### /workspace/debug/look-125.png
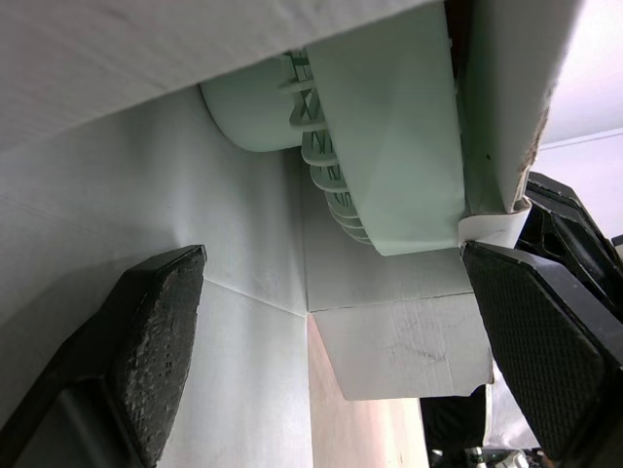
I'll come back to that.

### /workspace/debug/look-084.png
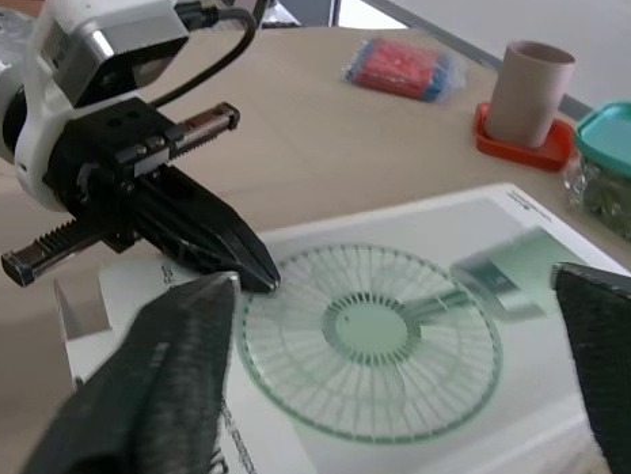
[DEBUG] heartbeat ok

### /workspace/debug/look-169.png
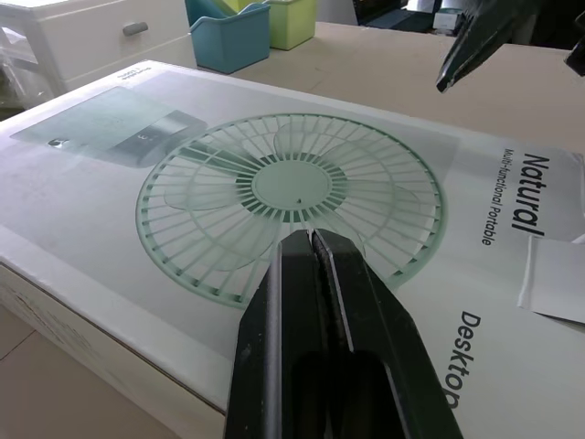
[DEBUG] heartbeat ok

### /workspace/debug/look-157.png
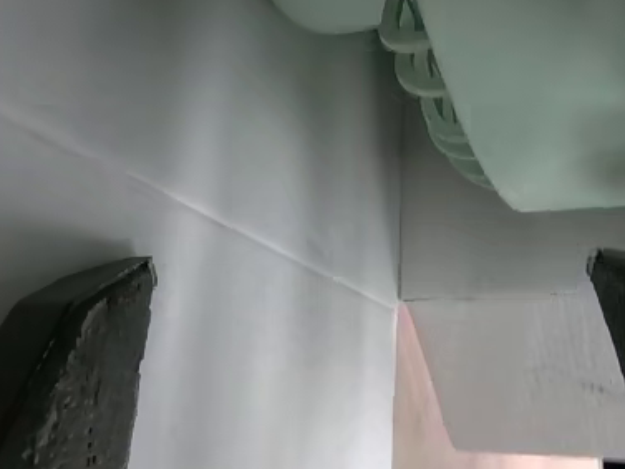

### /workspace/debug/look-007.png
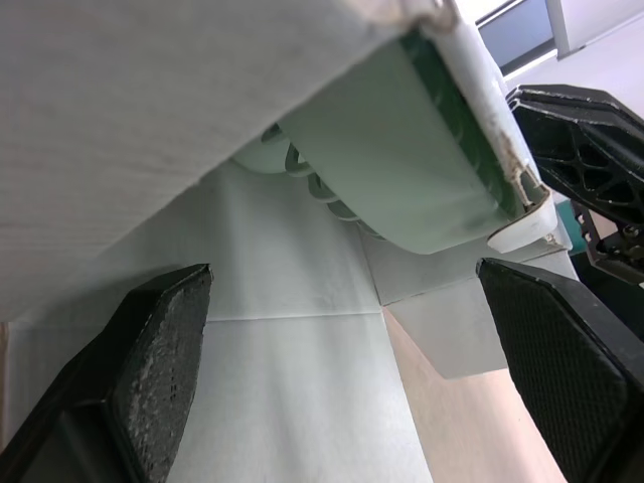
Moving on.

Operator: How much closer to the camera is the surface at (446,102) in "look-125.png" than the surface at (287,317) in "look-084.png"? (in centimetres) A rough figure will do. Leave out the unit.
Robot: 16
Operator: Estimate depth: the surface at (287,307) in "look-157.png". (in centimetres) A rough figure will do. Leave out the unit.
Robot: 14
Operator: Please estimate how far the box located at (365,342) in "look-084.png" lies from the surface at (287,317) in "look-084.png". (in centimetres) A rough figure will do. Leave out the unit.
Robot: 4
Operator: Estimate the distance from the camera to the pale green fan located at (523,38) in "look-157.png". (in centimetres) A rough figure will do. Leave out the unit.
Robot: 7
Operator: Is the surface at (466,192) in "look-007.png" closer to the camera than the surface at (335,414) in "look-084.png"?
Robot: yes
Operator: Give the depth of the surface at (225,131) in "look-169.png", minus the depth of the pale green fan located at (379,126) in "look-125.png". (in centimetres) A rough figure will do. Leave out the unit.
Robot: 9
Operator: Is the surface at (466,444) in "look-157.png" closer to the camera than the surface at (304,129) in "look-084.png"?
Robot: yes
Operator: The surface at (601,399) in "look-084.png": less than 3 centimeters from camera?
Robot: no
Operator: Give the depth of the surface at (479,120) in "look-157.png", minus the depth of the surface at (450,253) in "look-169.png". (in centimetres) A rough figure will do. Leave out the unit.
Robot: -2
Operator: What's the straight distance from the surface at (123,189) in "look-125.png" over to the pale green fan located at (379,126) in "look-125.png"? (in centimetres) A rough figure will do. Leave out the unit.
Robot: 6
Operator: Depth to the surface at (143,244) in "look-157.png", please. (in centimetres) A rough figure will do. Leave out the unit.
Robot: 10
